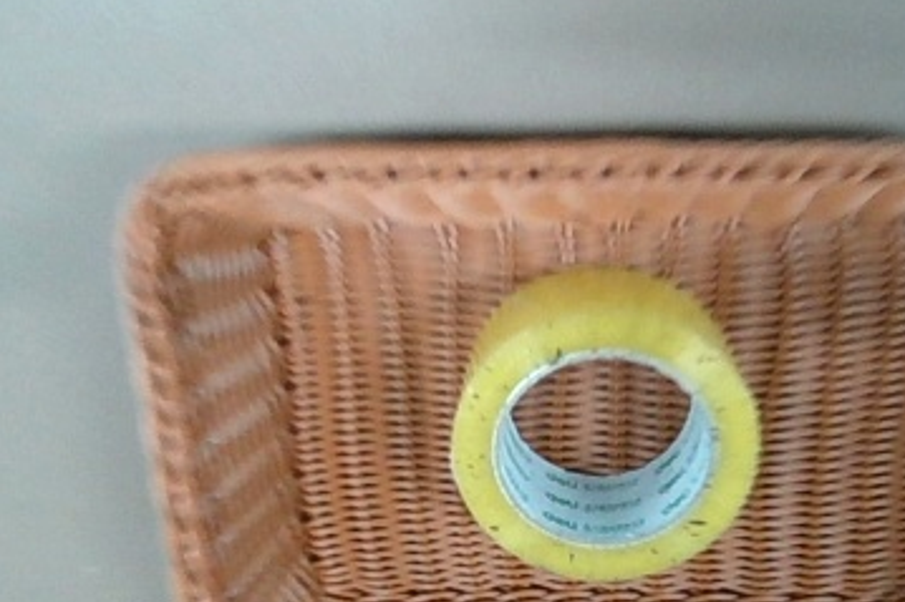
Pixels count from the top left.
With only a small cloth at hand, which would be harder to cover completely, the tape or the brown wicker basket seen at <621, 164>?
The brown wicker basket.

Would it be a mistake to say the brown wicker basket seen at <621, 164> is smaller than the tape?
Yes.

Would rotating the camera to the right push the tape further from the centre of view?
No.

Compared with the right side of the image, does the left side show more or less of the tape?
Less.

